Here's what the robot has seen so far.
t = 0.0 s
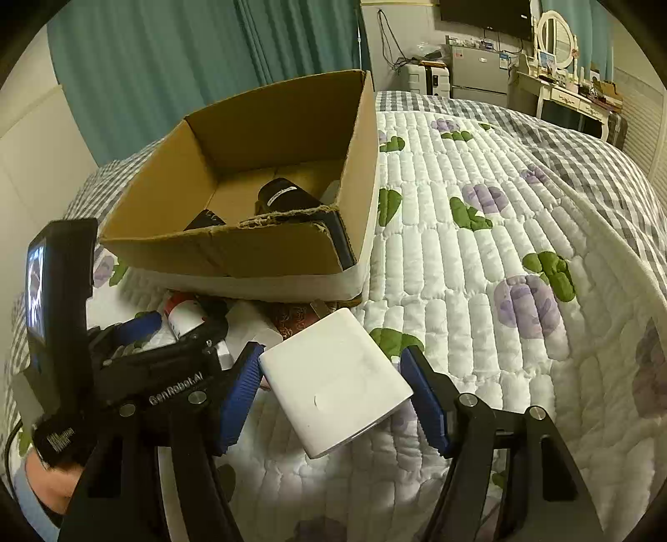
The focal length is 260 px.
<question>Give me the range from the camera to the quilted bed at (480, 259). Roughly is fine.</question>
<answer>167 millimeters</answer>
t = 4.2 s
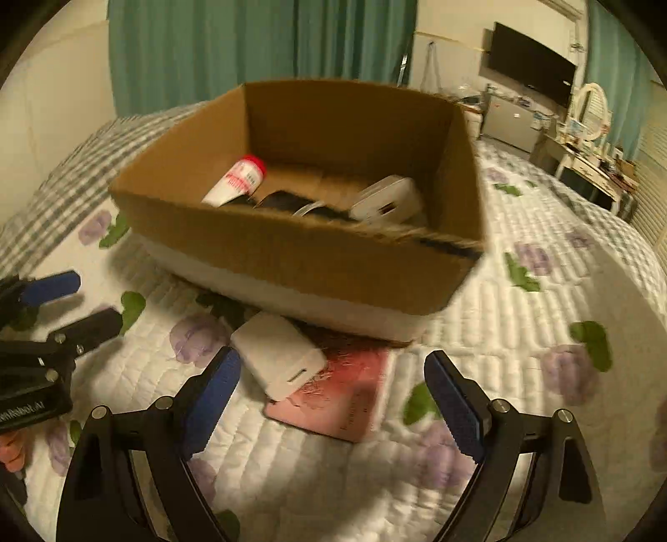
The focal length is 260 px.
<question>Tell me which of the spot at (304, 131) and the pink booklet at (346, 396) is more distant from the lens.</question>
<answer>the spot at (304, 131)</answer>
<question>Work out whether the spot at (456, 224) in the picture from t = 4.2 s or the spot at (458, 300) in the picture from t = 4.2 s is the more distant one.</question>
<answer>the spot at (458, 300) in the picture from t = 4.2 s</answer>
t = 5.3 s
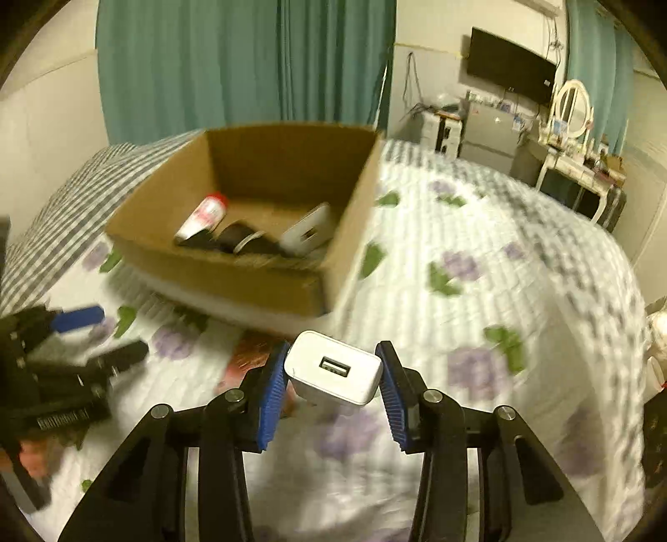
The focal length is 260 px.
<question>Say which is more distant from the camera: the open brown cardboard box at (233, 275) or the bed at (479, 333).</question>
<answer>the bed</answer>
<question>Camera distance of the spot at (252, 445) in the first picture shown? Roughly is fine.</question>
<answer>146 millimeters</answer>
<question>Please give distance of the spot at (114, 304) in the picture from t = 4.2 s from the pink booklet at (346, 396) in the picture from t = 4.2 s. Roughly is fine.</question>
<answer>208 millimeters</answer>
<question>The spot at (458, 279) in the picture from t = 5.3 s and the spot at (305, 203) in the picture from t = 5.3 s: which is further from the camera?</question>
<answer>the spot at (305, 203) in the picture from t = 5.3 s</answer>
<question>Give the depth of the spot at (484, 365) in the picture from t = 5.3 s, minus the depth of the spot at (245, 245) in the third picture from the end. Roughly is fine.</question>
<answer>25 millimeters</answer>
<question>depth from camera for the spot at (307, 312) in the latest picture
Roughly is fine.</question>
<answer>166 millimeters</answer>
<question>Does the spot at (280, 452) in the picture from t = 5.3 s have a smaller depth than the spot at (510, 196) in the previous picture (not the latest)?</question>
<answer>yes</answer>
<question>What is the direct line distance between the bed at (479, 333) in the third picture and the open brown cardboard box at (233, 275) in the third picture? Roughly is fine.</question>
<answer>183 millimeters</answer>
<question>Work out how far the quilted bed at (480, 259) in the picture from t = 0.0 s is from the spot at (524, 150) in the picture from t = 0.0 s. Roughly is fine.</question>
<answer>200 millimeters</answer>
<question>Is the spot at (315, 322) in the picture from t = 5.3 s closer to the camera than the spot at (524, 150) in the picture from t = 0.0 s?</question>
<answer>yes</answer>
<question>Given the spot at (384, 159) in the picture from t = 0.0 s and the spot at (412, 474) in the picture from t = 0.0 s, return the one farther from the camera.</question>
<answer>the spot at (384, 159) in the picture from t = 0.0 s</answer>
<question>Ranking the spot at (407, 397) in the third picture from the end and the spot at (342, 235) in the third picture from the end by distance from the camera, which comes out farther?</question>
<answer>the spot at (342, 235) in the third picture from the end</answer>
